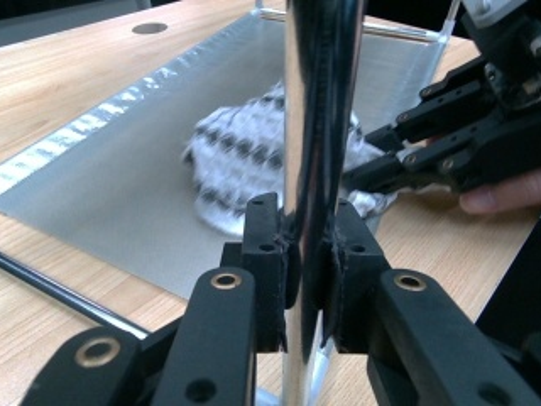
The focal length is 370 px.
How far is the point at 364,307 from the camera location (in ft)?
0.26

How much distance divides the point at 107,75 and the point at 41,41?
0.17 meters

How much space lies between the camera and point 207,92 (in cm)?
37.2

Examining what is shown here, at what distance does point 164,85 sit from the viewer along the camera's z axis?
0.39 metres

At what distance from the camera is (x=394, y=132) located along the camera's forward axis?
236 mm

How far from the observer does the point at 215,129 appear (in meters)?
0.23

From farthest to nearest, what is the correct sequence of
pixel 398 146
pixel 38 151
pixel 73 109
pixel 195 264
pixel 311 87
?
pixel 73 109 → pixel 38 151 → pixel 398 146 → pixel 195 264 → pixel 311 87

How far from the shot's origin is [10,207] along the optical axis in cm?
24.8

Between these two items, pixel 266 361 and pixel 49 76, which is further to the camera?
pixel 49 76

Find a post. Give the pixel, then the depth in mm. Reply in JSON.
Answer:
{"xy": [316, 127], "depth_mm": 68}

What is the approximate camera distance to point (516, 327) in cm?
19.5

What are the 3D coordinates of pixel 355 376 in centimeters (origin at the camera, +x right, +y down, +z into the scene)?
(3.9, 7.9, 16.7)

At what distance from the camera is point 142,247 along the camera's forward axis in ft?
0.73

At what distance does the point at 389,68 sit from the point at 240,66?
167 millimetres

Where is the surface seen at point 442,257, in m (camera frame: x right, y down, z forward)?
(0.100, 0.032, 0.217)

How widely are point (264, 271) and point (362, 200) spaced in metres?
0.16

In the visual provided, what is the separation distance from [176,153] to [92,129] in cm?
9.0

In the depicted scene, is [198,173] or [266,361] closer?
[266,361]
